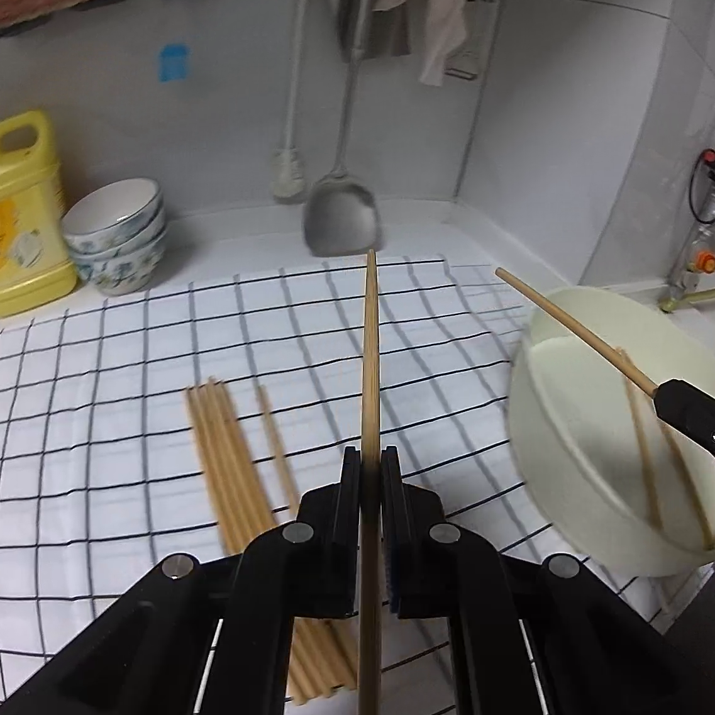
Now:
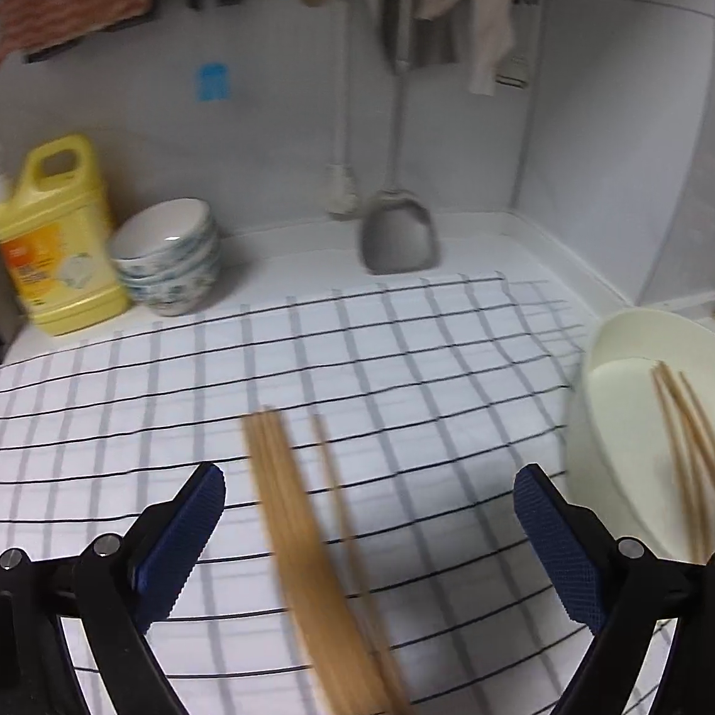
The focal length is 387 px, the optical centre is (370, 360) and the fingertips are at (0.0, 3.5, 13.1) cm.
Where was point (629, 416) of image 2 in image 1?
[571, 388]
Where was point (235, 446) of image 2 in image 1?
[179, 418]
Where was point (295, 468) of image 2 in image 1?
[239, 438]
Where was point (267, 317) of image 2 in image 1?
[213, 294]
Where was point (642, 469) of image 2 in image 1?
[589, 436]
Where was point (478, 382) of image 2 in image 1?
[419, 356]
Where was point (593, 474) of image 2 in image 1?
[537, 442]
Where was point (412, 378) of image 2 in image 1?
[355, 352]
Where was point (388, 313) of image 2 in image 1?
[332, 291]
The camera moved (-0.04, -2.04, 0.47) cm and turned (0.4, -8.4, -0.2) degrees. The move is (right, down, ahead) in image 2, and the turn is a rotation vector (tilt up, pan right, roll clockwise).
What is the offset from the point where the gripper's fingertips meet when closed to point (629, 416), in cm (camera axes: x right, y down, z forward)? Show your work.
Same point in image 1: (571, 388)
Lens distortion: too large to triangulate
Estimated depth ≈ 27.7 cm
Right of the camera ≈ 22.4 cm
Down from the camera ≈ 4.8 cm
Offset = (right, down, depth) - fingertips = (22.4, 4.8, 27.7) - (0.0, 3.5, 13.1) = (22.4, 1.3, 14.6) cm
Between the fingers? no
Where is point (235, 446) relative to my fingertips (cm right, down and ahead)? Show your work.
Same point in image 1: (179, 418)
Lens distortion: significant, but it mostly cancels in the depth
With the camera's turn undone = (179, 418) rotated by (-0.4, 8.4, 0.2) degrees = (245, 417)
Shift in y = 417 - 446 = -29 px
Pixels from centre = 417 - 360 = 57 px
Depth = (focal length × move down - pixels from centre × move ahead) / shift = (387 × (-2.04) - 57 × 0.47) / (-29) = (-789.48 - 26.79) / (-29) = -816.27 / (-29) = 28.1 cm
Right of the camera ≈ -10.4 cm
Down from the camera ≈ 6.6 cm
Offset = (right, down, depth) - fingertips = (-10.4, 6.6, 28.1) - (0.0, 3.5, 13.1) = (-10.4, 3.1, 15.0) cm
Between the fingers? no
